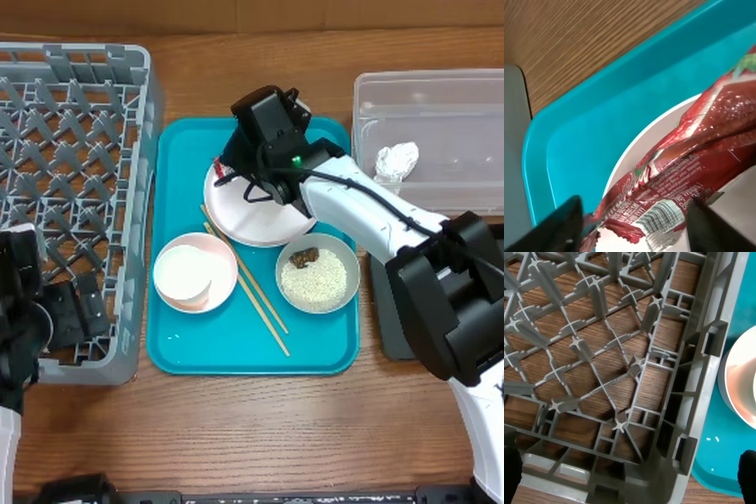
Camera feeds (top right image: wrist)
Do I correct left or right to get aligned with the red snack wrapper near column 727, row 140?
Right.
